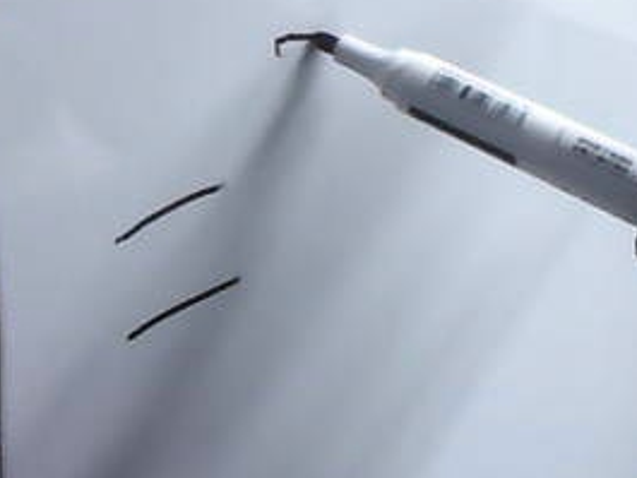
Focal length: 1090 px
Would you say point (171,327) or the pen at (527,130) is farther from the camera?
point (171,327)
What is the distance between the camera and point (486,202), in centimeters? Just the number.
32.8
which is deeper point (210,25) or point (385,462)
point (385,462)
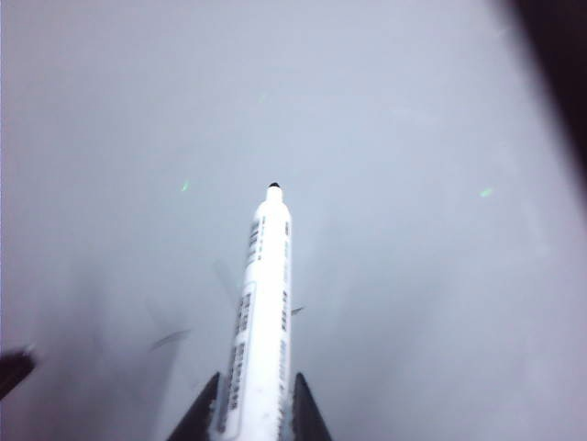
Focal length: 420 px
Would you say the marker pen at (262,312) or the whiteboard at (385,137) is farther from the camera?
whiteboard
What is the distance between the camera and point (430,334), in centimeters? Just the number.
29.9
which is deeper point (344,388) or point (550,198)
point (344,388)
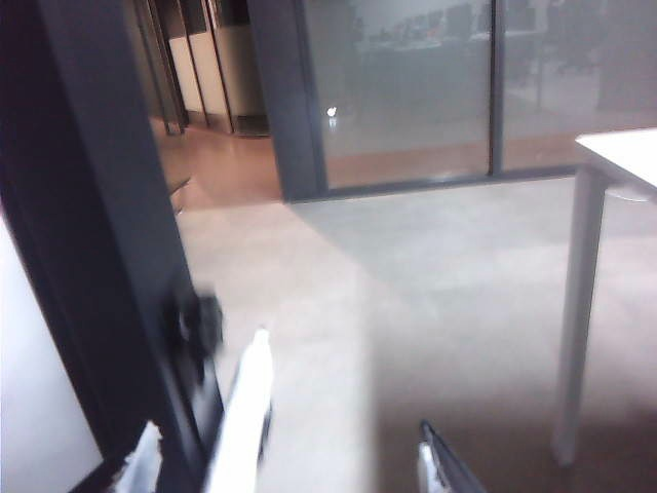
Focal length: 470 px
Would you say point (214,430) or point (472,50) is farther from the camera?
point (472,50)
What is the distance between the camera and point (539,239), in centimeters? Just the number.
214.9
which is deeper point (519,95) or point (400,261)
point (519,95)
